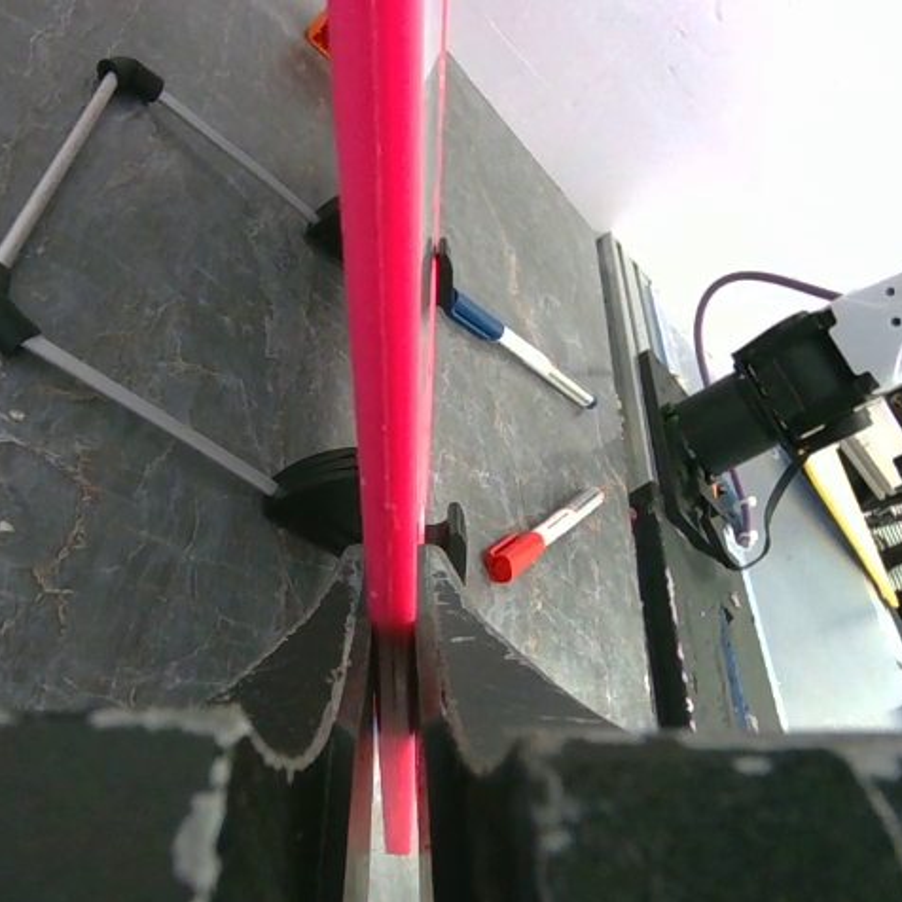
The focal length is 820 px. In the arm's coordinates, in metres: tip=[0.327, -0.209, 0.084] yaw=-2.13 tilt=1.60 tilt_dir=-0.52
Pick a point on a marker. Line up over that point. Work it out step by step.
Marker: pixel (469, 313)
Going straight down, the gripper lands at: (158, 707)
Gap right in the image: about 0.125 m
Gap up in the image: about 0.261 m
Image right, in the arm's axes = (cos(yaw), sin(yaw)) = (cos(-2.13), sin(-2.13)) = (-0.531, -0.848)
Image up, in the arm's axes = (-sin(yaw), cos(yaw)) = (0.848, -0.531)
Move = gap right * image right + gap up * image up = 0.125 * (-0.531, -0.848) + 0.261 * (0.848, -0.531) = (0.155, -0.245) m
Target = tip + move = (0.327, -0.209) + (0.155, -0.245) = (0.482, -0.454) m
Length of the move = sqrt(0.155^2 + (-0.245)^2) = 0.290 m
Lined up already (within 0.02 m)? 0.290 >= 0.02, so no
